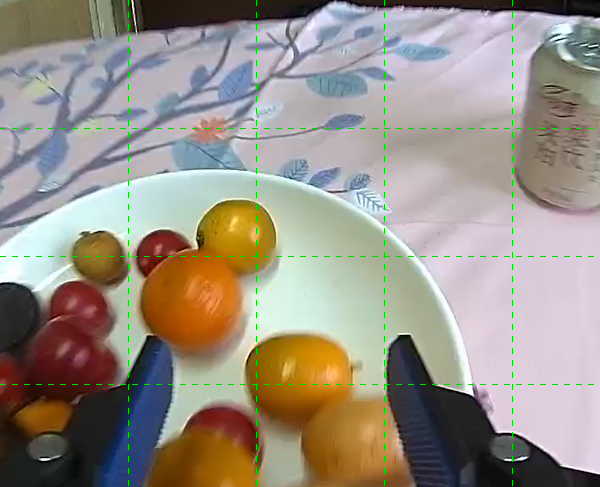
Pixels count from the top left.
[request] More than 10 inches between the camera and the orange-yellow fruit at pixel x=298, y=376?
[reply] No
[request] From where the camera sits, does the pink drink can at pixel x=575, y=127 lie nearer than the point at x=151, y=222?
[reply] Yes
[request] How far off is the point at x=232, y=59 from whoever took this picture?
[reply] Around 16.3 inches
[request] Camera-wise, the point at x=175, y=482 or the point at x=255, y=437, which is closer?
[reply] The point at x=175, y=482
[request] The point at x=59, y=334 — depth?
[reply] Around 7.9 inches
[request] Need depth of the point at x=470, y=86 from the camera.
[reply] Around 14.0 inches
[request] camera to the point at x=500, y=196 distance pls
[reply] Around 11.2 inches
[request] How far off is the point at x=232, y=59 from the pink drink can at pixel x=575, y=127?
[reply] Around 11.2 inches
